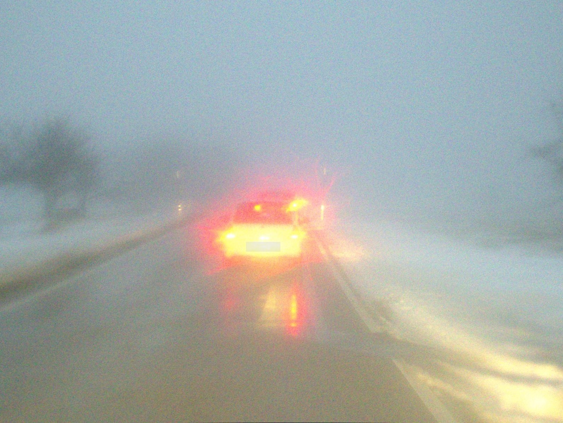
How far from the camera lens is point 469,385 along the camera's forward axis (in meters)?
9.67

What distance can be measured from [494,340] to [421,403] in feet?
8.98

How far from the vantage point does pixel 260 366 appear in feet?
34.8

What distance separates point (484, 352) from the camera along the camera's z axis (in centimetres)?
1110

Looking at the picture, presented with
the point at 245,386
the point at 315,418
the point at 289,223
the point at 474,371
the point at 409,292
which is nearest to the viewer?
the point at 315,418

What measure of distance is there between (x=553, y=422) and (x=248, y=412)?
2.07 m

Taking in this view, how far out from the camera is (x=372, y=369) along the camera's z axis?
34.1 ft

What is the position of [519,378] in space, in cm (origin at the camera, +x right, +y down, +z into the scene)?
(180, 125, 909)

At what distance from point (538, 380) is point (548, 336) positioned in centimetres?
409

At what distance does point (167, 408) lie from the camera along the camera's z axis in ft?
28.0

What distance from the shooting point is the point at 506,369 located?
404 inches

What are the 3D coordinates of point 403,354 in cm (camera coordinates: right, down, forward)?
(116, 136, 1149)

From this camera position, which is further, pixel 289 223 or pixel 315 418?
pixel 289 223

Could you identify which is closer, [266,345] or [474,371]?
[474,371]

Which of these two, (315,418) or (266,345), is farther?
(266,345)

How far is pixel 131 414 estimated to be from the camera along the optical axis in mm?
8265

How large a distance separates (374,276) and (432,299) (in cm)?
624

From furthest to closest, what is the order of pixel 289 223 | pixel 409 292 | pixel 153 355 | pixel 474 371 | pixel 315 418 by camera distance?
1. pixel 289 223
2. pixel 409 292
3. pixel 153 355
4. pixel 474 371
5. pixel 315 418

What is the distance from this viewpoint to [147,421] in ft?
26.5

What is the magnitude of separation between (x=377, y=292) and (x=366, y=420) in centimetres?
1081

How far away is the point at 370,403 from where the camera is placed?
876cm

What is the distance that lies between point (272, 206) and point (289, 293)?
1.78m

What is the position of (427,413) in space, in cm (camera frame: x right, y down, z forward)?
(103, 141, 851)
